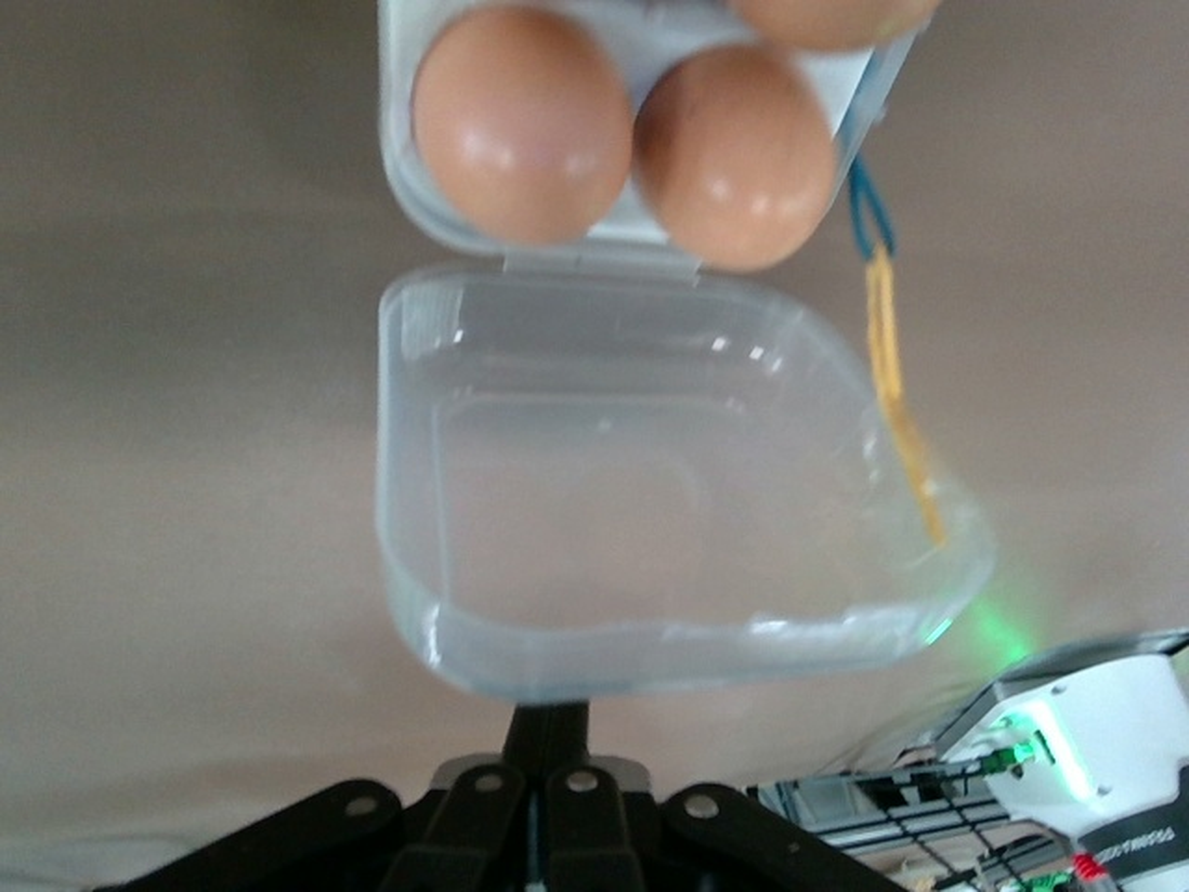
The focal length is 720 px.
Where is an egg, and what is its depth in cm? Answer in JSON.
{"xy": [522, 106], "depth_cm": 12.5}
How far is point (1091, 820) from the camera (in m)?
0.563
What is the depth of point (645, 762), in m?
0.586
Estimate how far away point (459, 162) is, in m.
0.131
